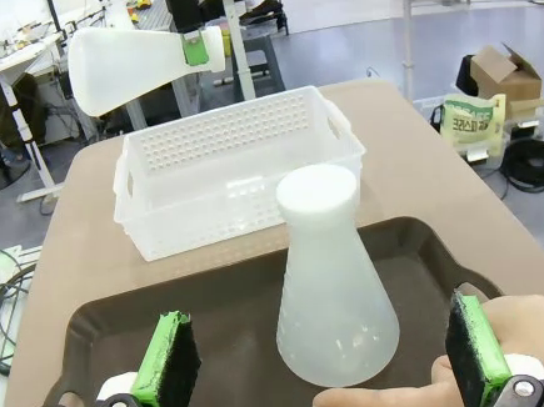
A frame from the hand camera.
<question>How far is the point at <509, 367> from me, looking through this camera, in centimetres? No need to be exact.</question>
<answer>9 centimetres</answer>
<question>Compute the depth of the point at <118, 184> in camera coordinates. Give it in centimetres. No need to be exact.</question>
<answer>52 centimetres</answer>
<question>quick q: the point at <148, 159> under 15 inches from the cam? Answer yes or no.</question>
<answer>no</answer>
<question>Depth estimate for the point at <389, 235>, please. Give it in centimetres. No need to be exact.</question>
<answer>45 centimetres</answer>
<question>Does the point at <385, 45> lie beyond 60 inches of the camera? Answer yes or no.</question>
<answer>yes</answer>
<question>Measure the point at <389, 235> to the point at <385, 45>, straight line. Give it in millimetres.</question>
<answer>3439 millimetres</answer>
